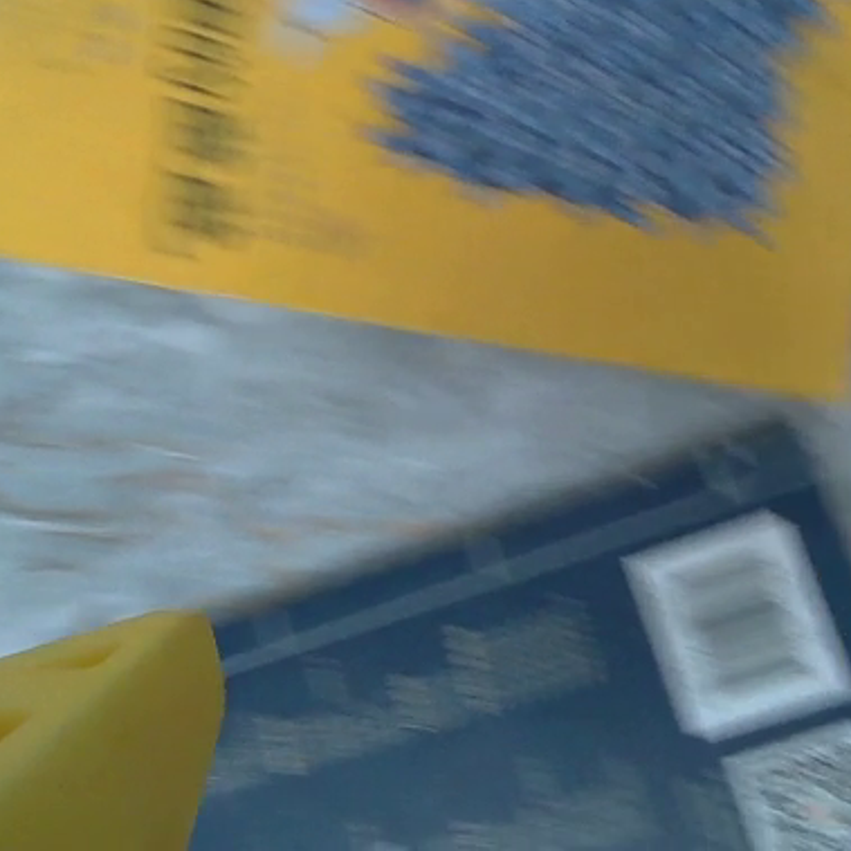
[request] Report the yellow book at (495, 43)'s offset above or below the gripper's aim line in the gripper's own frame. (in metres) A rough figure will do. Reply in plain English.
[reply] Looks like 0.04 metres up.
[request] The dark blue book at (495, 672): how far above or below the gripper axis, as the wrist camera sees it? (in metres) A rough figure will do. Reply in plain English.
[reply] Go 0.07 metres down.
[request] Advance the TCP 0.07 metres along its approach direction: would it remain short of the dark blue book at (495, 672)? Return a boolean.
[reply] False
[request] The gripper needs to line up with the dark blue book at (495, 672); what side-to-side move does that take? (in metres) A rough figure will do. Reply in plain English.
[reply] That's 0.01 metres left.
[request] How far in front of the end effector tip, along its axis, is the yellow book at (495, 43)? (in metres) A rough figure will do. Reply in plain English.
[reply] Looks like 0.12 metres.
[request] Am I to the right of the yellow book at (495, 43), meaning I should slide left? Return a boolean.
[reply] True
